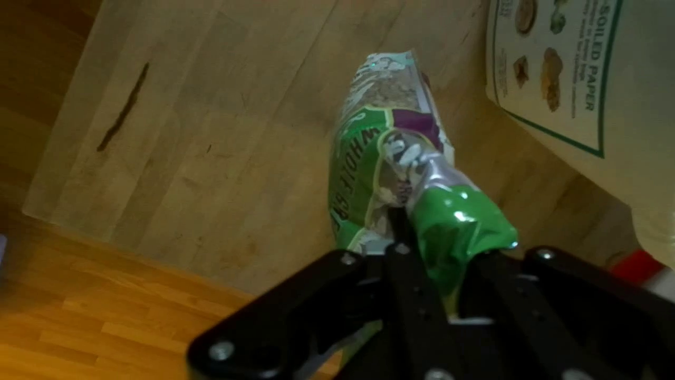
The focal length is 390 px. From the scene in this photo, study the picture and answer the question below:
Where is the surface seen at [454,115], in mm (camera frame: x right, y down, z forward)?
(105, -70, 354)

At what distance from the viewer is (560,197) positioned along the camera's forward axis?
41.7cm

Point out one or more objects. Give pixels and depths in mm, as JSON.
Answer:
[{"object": "packet", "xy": [358, 163], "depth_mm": 163}]

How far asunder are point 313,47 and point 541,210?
29.7cm

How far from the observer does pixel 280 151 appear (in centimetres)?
33.7

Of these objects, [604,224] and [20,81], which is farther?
[20,81]

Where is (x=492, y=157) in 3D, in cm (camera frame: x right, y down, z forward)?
(15.0, -3.3, 38.1)

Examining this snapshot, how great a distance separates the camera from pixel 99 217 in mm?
332

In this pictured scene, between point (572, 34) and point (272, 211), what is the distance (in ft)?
0.86

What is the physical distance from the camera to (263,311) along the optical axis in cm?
9.6

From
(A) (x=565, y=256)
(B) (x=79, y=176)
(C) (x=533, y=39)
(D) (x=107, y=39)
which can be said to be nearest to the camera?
(A) (x=565, y=256)

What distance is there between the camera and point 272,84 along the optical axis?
0.31 metres

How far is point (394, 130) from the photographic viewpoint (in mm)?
164

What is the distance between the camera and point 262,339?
8.7 cm

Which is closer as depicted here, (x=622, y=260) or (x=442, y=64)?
(x=442, y=64)

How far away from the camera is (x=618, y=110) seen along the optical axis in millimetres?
194

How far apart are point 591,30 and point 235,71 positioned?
236 mm

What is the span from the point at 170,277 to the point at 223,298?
0.707ft
